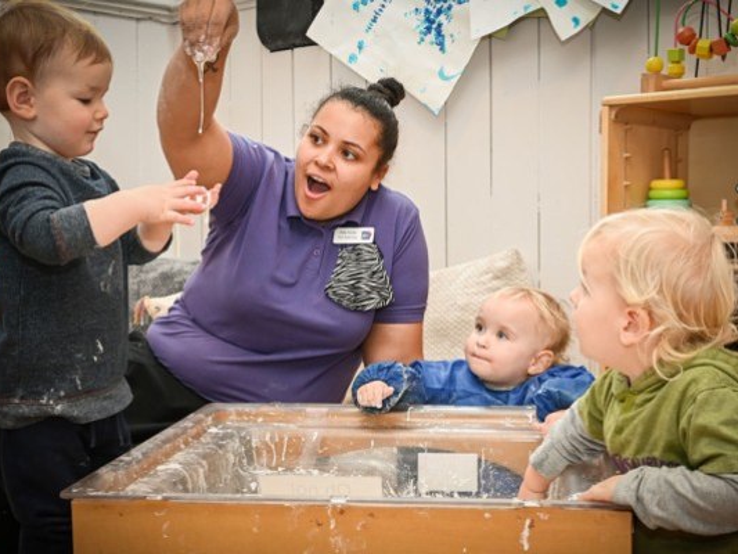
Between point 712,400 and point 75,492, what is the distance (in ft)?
2.09

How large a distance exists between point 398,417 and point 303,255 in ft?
1.63

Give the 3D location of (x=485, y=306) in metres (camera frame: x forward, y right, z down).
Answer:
(1.71, 0.22, 0.06)

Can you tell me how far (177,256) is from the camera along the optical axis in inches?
136

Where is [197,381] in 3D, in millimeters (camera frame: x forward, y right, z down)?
(1666, -316, 192)

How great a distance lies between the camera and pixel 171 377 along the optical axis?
167 centimetres

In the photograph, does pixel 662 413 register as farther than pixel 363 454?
No

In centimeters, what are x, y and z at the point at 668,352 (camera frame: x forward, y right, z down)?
(94, 31, 8)

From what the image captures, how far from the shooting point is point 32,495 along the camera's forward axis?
1188mm

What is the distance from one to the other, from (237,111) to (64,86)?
2.09 metres

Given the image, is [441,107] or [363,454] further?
[441,107]

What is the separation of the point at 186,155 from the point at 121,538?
0.90m

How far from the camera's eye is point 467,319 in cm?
250

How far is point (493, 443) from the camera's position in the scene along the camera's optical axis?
122 centimetres

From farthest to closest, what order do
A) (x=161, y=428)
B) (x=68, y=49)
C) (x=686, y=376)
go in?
(x=161, y=428) > (x=68, y=49) > (x=686, y=376)

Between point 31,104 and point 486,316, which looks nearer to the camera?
point 31,104

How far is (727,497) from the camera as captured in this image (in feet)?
2.75

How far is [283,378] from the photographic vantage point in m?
1.67

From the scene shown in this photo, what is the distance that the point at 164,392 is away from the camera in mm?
1624

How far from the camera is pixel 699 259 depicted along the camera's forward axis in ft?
3.12

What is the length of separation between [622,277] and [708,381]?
0.45 ft

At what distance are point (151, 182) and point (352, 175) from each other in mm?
1897

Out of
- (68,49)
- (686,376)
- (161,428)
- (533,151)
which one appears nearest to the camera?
(686,376)
